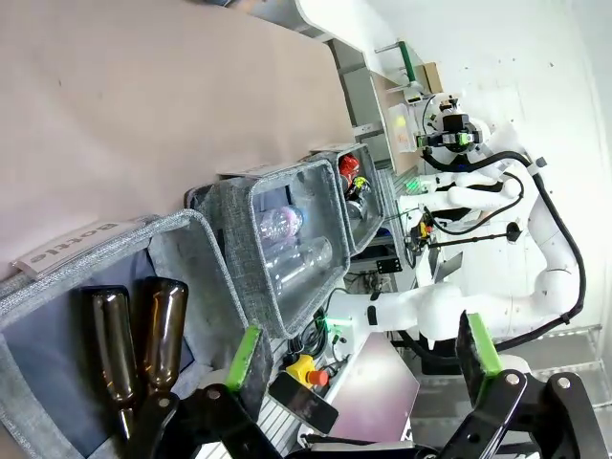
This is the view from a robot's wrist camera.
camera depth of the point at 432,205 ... 2021 millimeters
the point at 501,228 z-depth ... 2452 millimeters
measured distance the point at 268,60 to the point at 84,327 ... 622 millimeters
